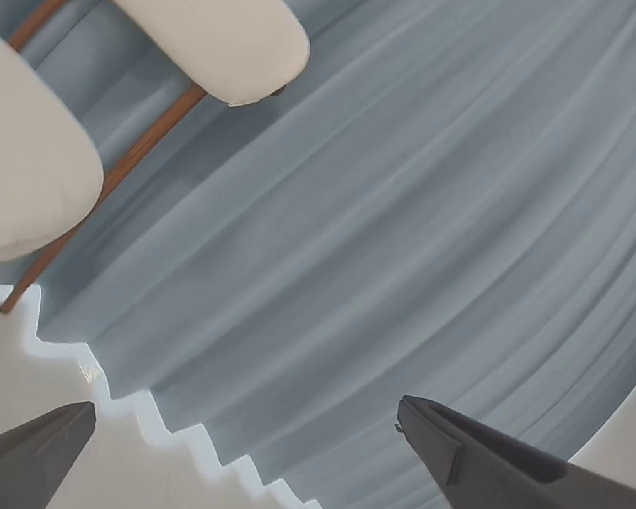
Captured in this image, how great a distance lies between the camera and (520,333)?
966mm

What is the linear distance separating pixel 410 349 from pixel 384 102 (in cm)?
56.7

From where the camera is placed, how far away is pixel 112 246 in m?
0.525

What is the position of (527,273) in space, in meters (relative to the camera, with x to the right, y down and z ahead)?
(0.619, 0.056, 0.908)

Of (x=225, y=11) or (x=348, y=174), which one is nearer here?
(x=225, y=11)

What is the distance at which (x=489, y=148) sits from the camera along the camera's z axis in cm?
70.8

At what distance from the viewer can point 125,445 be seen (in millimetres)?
571

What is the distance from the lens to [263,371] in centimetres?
68.9

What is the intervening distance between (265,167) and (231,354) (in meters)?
0.424

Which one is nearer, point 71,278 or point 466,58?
point 71,278

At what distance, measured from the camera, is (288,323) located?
2.318 ft

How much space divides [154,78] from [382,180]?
45.2cm

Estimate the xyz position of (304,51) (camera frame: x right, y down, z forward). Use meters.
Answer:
(-0.008, -0.267, 0.390)

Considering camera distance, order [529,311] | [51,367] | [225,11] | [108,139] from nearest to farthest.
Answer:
[225,11], [108,139], [51,367], [529,311]

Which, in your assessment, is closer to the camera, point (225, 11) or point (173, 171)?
point (225, 11)

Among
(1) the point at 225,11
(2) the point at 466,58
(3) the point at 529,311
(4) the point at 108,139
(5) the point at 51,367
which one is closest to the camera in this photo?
(1) the point at 225,11

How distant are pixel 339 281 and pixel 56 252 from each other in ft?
1.880

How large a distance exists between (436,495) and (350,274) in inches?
51.05

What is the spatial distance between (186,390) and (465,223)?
742 mm

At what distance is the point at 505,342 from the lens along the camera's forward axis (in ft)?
3.136

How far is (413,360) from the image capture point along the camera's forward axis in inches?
35.84

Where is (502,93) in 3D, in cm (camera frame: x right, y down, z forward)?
(46.7, -37.7, 71.9)

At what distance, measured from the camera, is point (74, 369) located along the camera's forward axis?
1.876 ft
